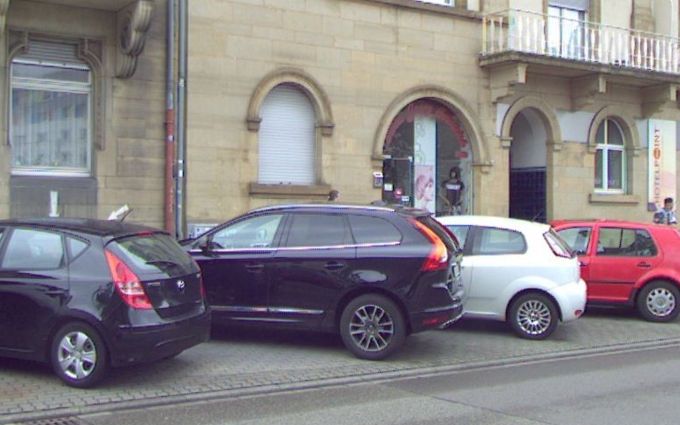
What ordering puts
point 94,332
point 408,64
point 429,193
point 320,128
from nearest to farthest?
point 94,332 < point 320,128 < point 408,64 < point 429,193

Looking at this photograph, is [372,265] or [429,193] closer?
[372,265]

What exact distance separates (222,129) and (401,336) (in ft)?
20.4

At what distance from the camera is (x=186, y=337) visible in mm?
8579

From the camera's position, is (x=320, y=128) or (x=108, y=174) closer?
(x=108, y=174)

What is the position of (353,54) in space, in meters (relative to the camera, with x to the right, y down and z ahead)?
(0.24, -3.00, 17.20)

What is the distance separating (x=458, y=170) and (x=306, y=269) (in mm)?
10215

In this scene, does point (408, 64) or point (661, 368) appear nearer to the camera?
point (661, 368)

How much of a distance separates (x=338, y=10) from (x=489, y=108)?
4343 millimetres

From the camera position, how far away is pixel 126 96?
14419mm

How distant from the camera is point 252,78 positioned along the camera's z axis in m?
15.8

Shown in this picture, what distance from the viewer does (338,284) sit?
985 cm

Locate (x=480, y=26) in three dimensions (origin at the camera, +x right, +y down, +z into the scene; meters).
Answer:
(3.03, -3.90, 19.18)

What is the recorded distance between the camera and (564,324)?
12.2 m

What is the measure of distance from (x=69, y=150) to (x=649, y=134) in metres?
14.7

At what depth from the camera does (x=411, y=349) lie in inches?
399

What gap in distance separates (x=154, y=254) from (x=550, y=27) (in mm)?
12525

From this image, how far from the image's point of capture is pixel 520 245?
11.6 meters

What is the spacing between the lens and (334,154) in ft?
55.6

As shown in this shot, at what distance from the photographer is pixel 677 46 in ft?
72.9

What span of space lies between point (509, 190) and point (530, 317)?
1020 cm

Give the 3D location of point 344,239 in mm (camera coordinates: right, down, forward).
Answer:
(43, 292, 9865)

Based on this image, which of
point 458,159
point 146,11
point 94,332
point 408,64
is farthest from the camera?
point 458,159
